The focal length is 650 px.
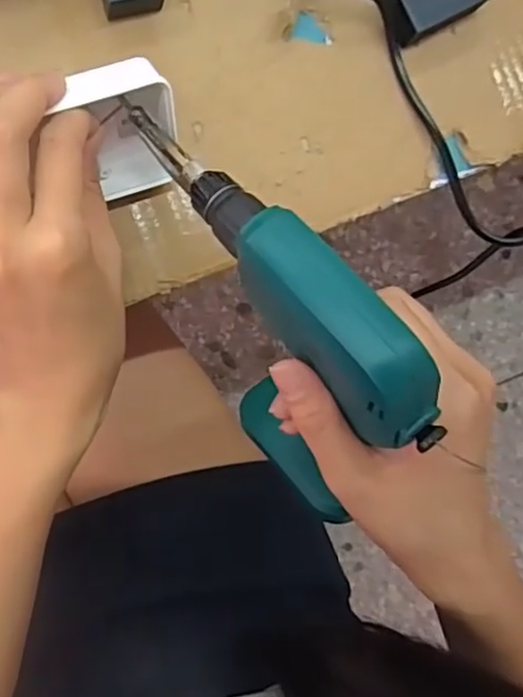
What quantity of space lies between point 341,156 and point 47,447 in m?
0.211

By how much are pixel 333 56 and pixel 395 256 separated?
838mm

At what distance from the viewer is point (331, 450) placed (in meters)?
0.266

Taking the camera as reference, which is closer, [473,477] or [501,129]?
[473,477]

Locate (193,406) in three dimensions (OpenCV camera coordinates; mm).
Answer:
(-53, 43, 481)

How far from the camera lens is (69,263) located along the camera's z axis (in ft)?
0.790

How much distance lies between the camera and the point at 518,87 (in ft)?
1.230

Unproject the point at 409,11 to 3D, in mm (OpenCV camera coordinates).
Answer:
(72, -171, 341)

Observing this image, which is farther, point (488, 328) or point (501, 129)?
point (488, 328)

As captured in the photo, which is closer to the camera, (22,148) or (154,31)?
(22,148)

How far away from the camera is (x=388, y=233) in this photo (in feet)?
3.826

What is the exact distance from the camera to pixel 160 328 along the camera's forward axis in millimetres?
510

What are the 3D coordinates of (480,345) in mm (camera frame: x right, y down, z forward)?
(373, -6, 1208)

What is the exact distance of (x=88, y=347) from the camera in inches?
10.65

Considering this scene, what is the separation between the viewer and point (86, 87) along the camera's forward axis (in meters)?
0.265

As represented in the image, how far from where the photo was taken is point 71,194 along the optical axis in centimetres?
24.4

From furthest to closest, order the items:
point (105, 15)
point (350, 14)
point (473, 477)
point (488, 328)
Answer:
1. point (488, 328)
2. point (350, 14)
3. point (105, 15)
4. point (473, 477)

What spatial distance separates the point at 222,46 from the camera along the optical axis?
0.331 meters

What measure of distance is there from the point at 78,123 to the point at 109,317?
82 mm

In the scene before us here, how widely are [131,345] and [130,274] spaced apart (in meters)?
0.197

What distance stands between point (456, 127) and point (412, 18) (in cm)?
6.1

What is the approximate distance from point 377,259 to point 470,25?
781 mm

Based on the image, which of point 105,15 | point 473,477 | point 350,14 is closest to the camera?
point 473,477
